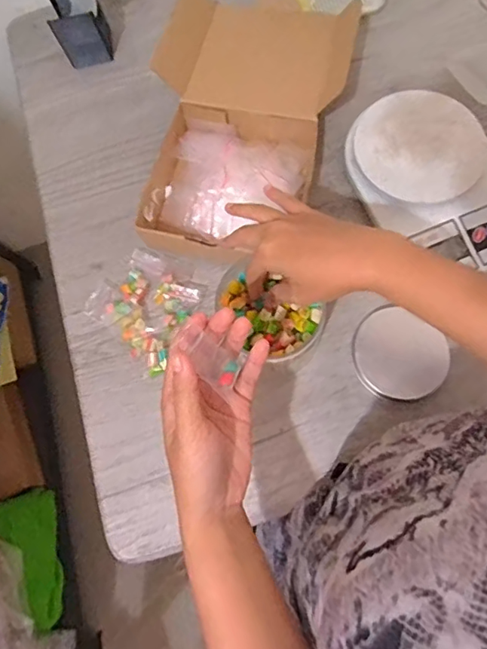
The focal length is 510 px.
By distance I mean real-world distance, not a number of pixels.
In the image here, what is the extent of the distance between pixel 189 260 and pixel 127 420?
7.02 inches

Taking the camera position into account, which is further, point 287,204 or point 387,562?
point 287,204

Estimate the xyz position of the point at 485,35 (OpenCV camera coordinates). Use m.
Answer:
(0.290, -0.346, 0.572)

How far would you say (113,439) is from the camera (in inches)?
20.76

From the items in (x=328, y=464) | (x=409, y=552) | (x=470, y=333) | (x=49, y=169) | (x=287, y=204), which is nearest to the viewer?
(x=409, y=552)

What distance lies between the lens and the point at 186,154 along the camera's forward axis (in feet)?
1.842

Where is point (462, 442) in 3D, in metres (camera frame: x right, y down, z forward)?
(0.149, 0.077, 0.366)

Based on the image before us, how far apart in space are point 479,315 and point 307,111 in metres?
0.309

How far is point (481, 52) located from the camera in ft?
1.841

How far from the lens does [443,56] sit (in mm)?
577

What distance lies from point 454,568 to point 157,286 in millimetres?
389

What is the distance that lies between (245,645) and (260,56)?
571mm

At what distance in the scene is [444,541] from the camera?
0.261m

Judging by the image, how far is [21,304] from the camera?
4.200ft

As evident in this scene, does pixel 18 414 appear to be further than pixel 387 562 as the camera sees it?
Yes

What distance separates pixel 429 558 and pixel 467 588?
2.3 centimetres

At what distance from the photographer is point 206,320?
1.164 ft

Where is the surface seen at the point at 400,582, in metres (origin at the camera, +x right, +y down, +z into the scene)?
(0.071, 0.114, 0.252)

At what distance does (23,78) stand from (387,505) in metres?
0.643

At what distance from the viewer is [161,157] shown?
21.65 inches

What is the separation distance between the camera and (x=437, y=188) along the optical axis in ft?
1.720

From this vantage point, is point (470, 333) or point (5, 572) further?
point (5, 572)

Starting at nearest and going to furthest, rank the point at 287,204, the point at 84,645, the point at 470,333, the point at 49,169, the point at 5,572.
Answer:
1. the point at 470,333
2. the point at 287,204
3. the point at 49,169
4. the point at 5,572
5. the point at 84,645
